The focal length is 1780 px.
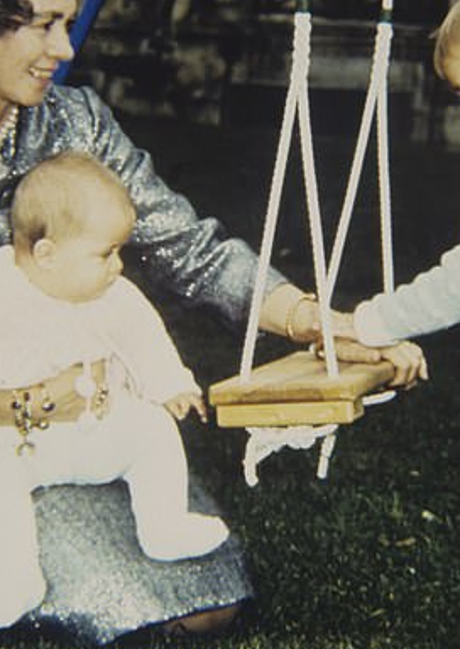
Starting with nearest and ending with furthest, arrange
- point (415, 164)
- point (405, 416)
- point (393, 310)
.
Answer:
point (393, 310) → point (405, 416) → point (415, 164)

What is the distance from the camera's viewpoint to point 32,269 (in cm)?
381

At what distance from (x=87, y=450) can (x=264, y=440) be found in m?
0.65

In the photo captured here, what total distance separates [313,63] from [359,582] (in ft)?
42.8

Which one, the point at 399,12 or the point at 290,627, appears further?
the point at 399,12

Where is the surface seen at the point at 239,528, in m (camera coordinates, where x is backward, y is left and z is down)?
(-5.01, -0.03, 0.57)

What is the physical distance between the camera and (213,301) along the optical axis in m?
4.31

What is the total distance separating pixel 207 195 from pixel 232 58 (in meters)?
5.32

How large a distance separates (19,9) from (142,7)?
1407 centimetres

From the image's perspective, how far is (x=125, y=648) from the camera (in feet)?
13.2

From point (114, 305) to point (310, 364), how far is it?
52cm

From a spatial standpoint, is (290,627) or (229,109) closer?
(290,627)

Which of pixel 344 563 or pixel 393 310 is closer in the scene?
pixel 393 310

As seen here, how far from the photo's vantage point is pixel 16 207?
12.3 ft

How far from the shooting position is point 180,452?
4.06 metres

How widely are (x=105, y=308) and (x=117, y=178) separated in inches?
12.6

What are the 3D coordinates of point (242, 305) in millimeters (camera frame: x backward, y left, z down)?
(-4295, -30, -47)

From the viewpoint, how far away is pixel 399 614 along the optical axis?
171 inches

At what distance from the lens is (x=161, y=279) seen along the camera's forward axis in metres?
4.37

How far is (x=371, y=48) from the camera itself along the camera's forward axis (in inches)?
662

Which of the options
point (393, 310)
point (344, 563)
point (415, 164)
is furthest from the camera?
point (415, 164)

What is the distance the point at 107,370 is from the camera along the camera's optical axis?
4.01m

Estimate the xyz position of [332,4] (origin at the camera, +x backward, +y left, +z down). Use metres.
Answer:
(-17.68, -1.02, -3.20)
